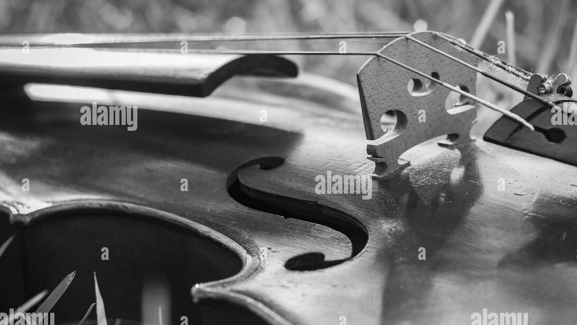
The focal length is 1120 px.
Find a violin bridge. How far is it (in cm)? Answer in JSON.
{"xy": [413, 99], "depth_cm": 28.0}
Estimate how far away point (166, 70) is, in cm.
31.9
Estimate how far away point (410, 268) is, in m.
0.240
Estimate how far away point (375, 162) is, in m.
0.276
